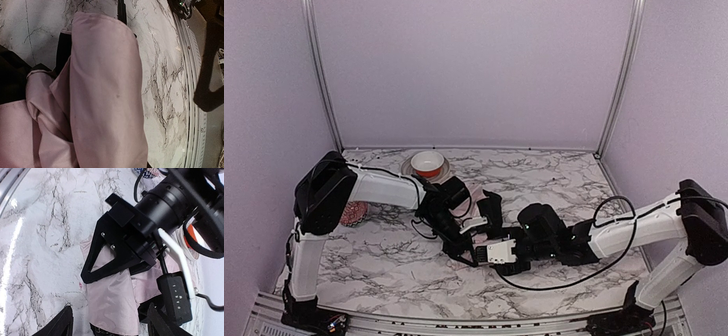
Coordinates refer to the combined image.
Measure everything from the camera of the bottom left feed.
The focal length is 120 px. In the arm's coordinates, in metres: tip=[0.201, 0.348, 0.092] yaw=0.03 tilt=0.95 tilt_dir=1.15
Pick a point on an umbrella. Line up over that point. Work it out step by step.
Umbrella: at (112, 304)
Where the gripper would land: (80, 305)
Error right in the picture: about 0.017 m
Error up in the picture: about 0.005 m
Picture right, in the arm's axes = (cos(yaw), sin(yaw)) = (cos(0.03), sin(0.03)) = (1.000, 0.030)
Picture up, in the arm's axes = (-sin(yaw), cos(yaw)) = (-0.030, 1.000)
Move = error right * picture right + error up * picture up = 0.017 * (1.000, 0.030) + 0.005 * (-0.030, 1.000) = (0.017, 0.006) m
New position = tip + move = (0.201, 0.348) + (0.017, 0.006) = (0.218, 0.354) m
Length of the move = sqrt(0.017^2 + 0.006^2) = 0.018 m
Already lined up (within 0.02 m)? 0.018 < 0.02, so yes
